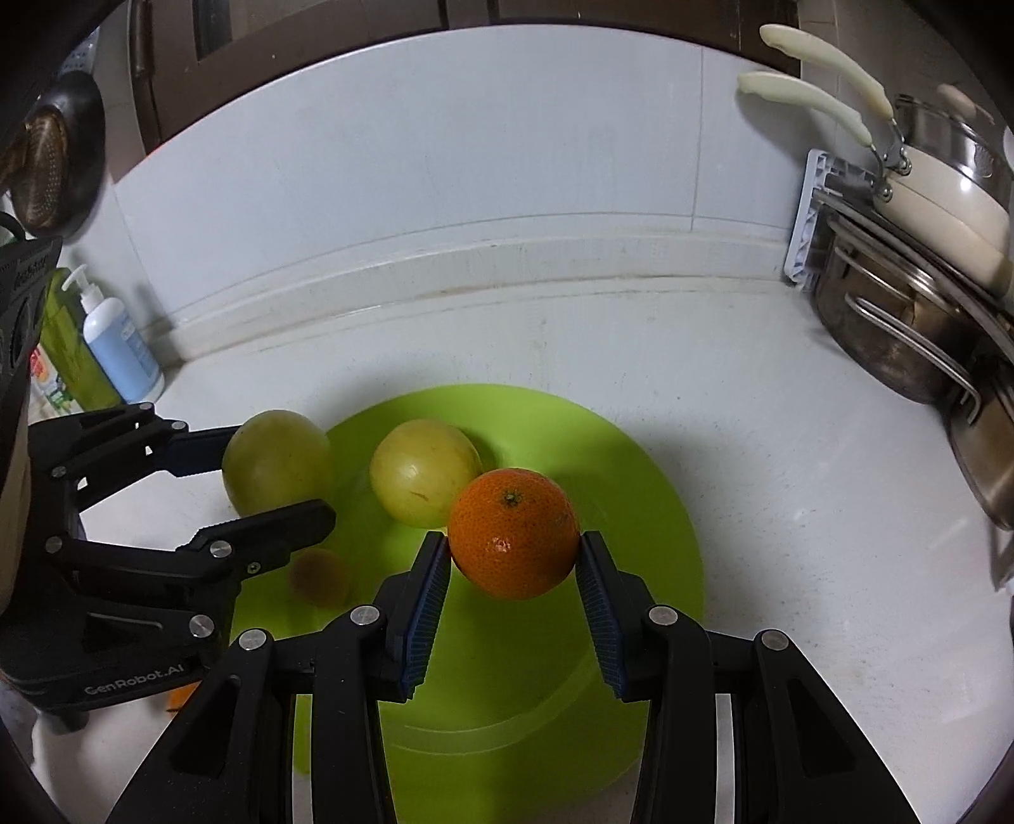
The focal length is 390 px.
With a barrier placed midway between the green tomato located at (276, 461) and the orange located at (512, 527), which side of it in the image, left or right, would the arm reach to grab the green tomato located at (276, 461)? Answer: Left
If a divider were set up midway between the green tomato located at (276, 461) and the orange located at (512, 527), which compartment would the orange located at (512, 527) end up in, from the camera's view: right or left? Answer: Right
